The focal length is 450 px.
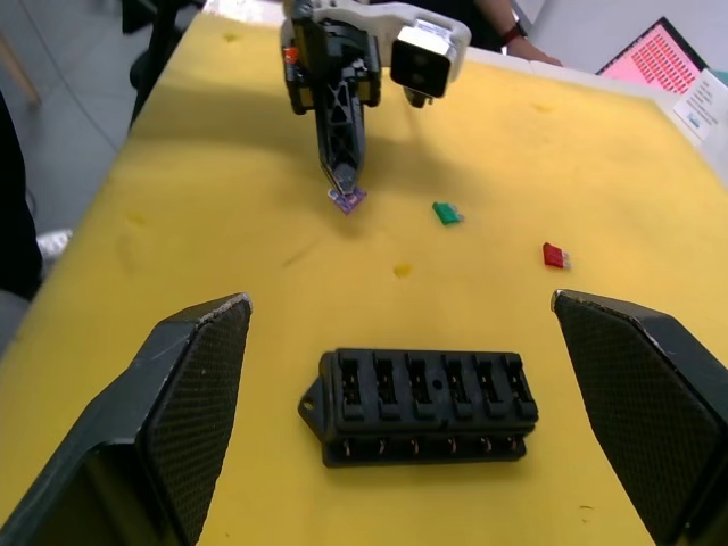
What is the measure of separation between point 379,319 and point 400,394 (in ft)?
0.207

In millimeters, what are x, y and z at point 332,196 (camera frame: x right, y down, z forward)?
(-21, -48, 289)

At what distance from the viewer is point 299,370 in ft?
0.699

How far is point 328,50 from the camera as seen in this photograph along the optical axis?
261 mm

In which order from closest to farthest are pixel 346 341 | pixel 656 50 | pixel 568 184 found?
pixel 346 341, pixel 568 184, pixel 656 50

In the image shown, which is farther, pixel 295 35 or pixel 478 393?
pixel 295 35

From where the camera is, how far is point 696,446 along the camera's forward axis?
0.061 meters

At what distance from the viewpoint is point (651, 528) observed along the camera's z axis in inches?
2.78

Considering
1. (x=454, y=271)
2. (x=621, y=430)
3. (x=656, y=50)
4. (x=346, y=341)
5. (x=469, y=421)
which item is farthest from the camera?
(x=656, y=50)

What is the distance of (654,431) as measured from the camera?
0.227 ft

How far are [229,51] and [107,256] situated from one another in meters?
0.246

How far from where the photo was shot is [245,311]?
104 millimetres

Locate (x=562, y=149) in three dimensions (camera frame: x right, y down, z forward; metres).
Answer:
(0.185, -0.113, 0.414)

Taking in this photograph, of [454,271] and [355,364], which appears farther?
[454,271]

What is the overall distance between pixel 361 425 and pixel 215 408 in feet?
0.341

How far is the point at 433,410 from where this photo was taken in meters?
0.181

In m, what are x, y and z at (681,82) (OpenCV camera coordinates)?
(0.601, -0.357, 0.833)

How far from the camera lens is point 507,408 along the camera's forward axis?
0.190 m

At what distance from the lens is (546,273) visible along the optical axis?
0.978 ft

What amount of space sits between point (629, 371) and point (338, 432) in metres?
0.123

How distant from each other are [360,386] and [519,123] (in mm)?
342

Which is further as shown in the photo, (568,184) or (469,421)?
(568,184)

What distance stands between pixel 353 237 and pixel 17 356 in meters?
0.177
